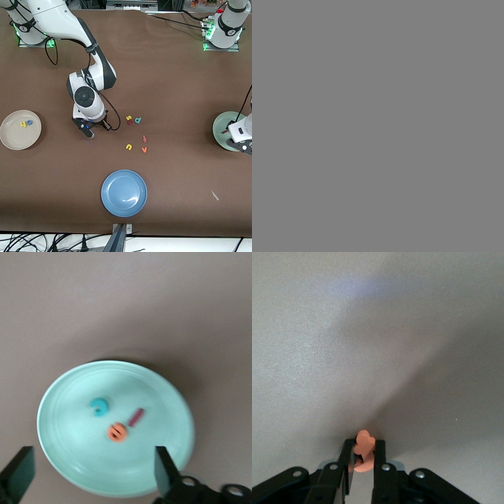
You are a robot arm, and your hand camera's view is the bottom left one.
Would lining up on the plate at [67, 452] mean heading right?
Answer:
no
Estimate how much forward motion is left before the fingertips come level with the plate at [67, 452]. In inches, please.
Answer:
5.6 in
